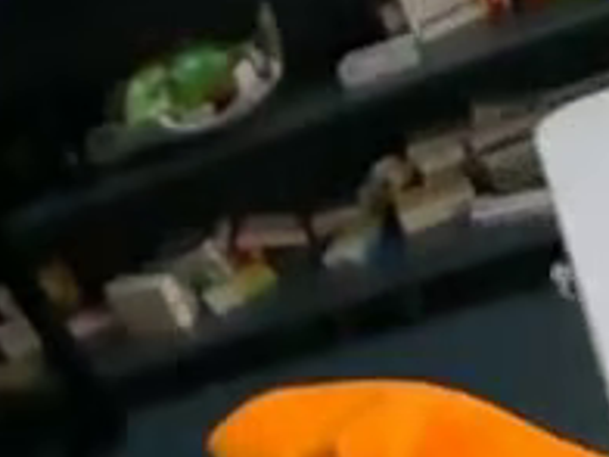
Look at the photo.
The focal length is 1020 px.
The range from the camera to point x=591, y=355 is 169.0cm.
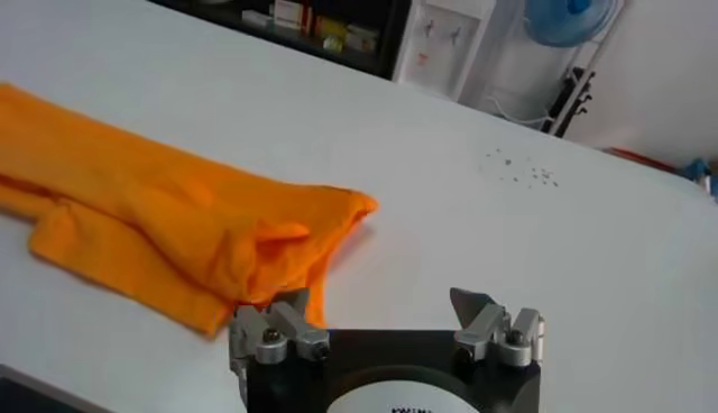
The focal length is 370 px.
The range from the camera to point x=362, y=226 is 36.4cm.
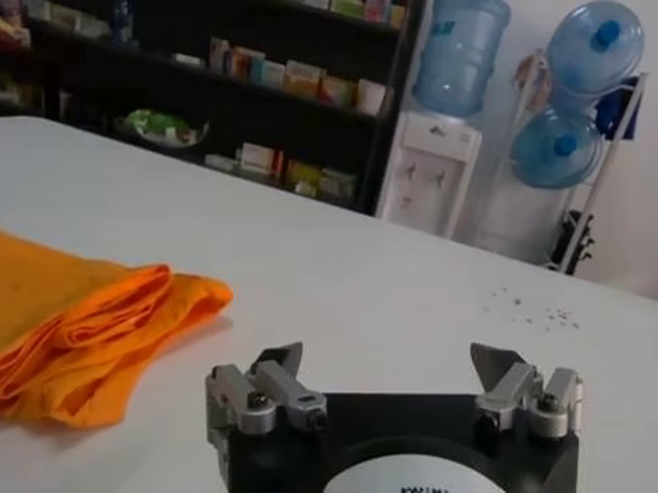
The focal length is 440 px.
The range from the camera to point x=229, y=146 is 211.9cm.
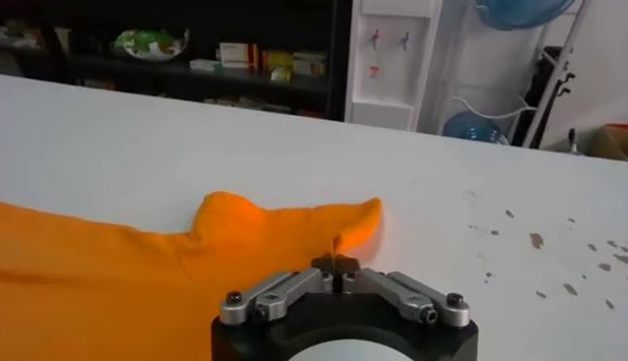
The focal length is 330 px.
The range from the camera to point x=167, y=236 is 22.3cm.
